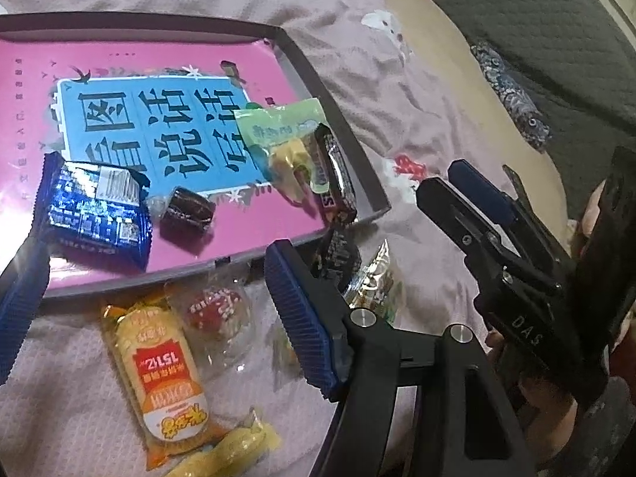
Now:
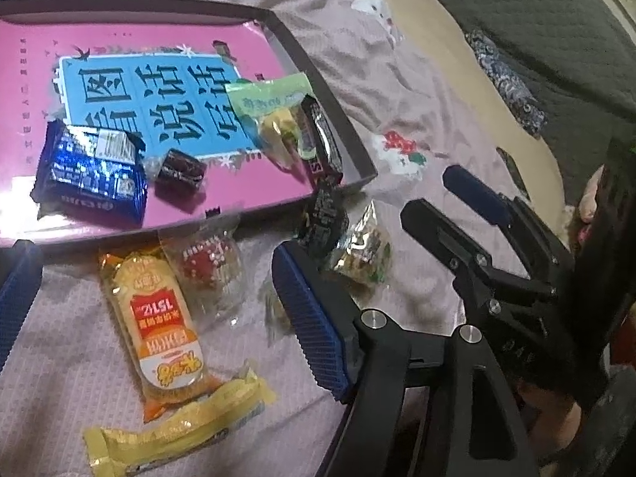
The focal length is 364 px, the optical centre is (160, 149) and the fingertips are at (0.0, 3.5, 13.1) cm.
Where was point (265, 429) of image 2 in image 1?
[269, 474]
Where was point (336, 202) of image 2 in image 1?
[349, 241]
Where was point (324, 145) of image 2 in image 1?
[338, 179]
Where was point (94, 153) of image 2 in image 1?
[95, 194]
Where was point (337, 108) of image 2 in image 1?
[349, 135]
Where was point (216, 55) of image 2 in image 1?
[224, 77]
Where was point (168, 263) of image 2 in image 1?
[173, 315]
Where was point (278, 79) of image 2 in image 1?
[290, 104]
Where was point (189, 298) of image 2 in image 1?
[195, 348]
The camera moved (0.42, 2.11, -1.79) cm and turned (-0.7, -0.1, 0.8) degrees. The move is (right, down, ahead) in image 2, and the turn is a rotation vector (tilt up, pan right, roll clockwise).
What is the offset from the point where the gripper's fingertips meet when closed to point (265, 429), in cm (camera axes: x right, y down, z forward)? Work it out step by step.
Match in image 1: (269, 474)
Lens distortion: too large to triangulate
Depth ≈ 16.3 cm
Right of the camera ≈ 6.3 cm
Down from the camera ≈ 16.7 cm
Offset = (right, down, depth) − fingertips = (6.3, 16.7, 16.3) − (0.0, 3.5, 13.1) = (6.3, 13.2, 3.2) cm
If I closed now, would that point be between the fingertips? no
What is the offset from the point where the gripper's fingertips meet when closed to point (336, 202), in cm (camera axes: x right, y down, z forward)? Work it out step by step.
Match in image 1: (349, 241)
Lens distortion: too large to triangulate
Depth ≈ 23.2 cm
Right of the camera ≈ 12.3 cm
Down from the camera ≈ 3.7 cm
Offset = (right, down, depth) − fingertips = (12.3, 3.7, 23.2) − (0.0, 3.5, 13.1) = (12.3, 0.2, 10.1) cm
If I closed now, would that point be between the fingertips? no
